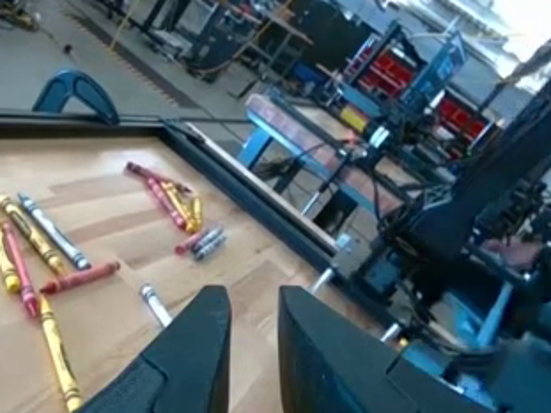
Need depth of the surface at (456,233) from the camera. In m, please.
About 0.71 m.

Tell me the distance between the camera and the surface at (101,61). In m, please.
3.83 m, roughly.

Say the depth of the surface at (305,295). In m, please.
It's 0.10 m away.

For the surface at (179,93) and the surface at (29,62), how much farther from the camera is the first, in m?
Looks like 0.64 m.

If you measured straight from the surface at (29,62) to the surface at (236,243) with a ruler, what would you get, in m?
It's about 3.20 m.

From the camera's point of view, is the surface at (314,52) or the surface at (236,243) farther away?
The surface at (314,52) lies farther out.

